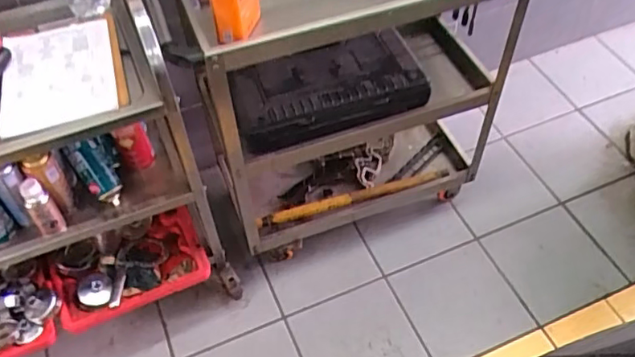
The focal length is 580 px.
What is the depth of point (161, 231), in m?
1.402
